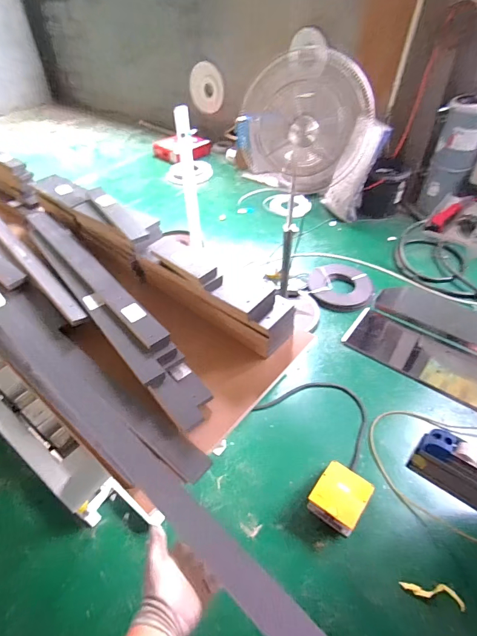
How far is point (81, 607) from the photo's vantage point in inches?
46.94

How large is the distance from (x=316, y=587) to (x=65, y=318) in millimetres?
1207

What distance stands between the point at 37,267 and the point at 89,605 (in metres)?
1.096

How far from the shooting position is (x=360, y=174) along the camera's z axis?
2.609 meters

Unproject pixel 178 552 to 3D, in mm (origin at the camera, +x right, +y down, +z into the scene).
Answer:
(-98, 382, 602)

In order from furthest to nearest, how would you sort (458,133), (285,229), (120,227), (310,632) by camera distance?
(458,133) → (285,229) → (120,227) → (310,632)

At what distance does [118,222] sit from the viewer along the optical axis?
1124 mm

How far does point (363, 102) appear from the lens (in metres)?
1.300

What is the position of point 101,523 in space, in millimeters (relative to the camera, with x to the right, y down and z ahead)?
(-502, 753, 1360)

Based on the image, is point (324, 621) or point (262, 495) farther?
point (262, 495)

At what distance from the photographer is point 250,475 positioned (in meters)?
1.519

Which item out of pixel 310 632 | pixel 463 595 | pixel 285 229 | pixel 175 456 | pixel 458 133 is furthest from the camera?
pixel 458 133

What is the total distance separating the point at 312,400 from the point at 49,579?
1211 millimetres

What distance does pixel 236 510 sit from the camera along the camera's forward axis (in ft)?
4.611

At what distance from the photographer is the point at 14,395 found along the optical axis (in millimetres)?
925

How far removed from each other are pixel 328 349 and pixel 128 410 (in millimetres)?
1332

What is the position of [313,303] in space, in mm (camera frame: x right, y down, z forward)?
(444, -84, 2180)

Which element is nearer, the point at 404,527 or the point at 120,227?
the point at 120,227

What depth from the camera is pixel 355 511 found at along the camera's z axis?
1338 millimetres

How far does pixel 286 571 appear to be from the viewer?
4.257ft

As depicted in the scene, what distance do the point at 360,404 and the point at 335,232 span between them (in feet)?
4.786

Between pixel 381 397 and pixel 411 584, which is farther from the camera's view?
pixel 381 397

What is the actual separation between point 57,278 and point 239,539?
3.595 ft
